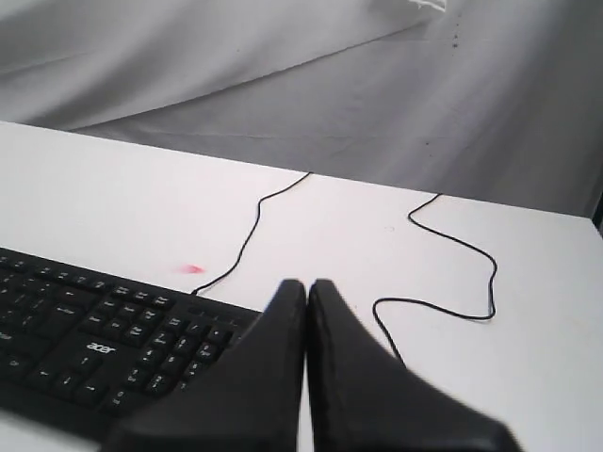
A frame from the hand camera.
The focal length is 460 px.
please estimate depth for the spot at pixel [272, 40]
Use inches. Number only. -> 45
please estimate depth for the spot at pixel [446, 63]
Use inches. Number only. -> 44
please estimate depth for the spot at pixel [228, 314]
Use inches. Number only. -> 16
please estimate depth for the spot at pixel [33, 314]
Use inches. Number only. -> 15
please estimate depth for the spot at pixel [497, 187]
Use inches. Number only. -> 48
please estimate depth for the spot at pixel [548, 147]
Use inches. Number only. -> 46
